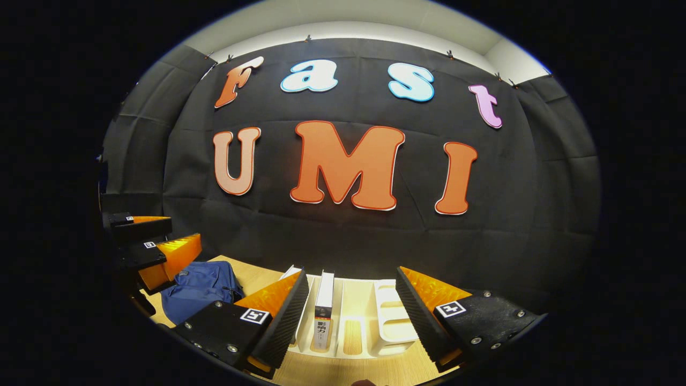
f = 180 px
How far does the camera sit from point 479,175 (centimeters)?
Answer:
49.2 centimeters
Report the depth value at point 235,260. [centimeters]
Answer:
65.7 centimeters
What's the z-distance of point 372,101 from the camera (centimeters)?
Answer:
48.3 centimeters
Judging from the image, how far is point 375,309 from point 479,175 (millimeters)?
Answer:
608 millimeters
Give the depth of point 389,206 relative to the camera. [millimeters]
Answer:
540 millimeters
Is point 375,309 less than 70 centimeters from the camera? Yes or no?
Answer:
yes
